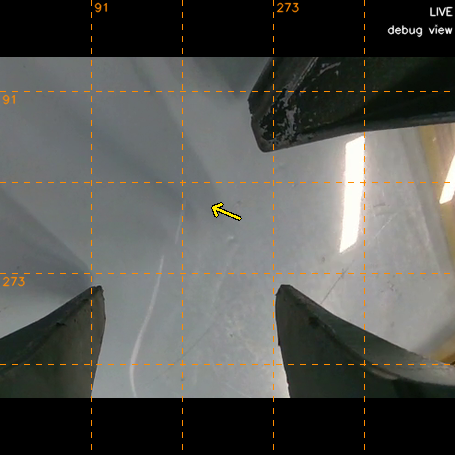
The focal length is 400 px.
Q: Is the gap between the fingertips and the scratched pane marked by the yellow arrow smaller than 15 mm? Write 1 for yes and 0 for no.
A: 0
